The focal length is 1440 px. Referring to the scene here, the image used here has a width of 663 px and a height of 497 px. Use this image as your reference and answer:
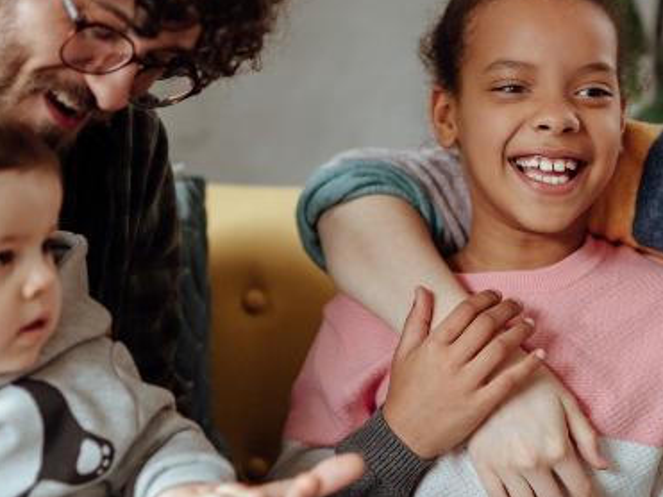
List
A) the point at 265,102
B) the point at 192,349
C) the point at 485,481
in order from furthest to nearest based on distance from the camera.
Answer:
the point at 265,102 → the point at 192,349 → the point at 485,481

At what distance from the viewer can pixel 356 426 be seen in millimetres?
1530

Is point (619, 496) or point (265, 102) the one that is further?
point (265, 102)

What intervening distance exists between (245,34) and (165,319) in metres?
0.39

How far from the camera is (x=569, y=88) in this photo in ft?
4.94

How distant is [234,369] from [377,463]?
49cm

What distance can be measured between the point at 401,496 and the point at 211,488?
0.32 meters

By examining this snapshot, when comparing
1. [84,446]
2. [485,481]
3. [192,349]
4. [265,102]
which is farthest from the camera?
[265,102]

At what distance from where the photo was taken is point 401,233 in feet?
5.06

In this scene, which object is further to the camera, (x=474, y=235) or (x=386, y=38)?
(x=386, y=38)

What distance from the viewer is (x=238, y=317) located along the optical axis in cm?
186

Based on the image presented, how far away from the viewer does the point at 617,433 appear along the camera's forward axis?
145cm

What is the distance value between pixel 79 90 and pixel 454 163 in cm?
54

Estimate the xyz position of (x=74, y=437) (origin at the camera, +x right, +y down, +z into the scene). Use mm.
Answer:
(-208, 153, 1173)

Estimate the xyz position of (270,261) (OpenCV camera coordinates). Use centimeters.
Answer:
(-8, 2, 187)

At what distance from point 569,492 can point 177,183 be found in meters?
0.66

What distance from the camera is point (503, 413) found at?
1426 millimetres

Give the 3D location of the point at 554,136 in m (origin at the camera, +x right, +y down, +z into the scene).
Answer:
(0.23, -0.12, 1.47)

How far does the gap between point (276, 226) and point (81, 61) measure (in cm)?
65

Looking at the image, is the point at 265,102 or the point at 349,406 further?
the point at 265,102

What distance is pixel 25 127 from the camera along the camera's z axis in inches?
46.4

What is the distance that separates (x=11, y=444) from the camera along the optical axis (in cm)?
116

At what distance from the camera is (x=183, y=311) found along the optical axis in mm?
1740
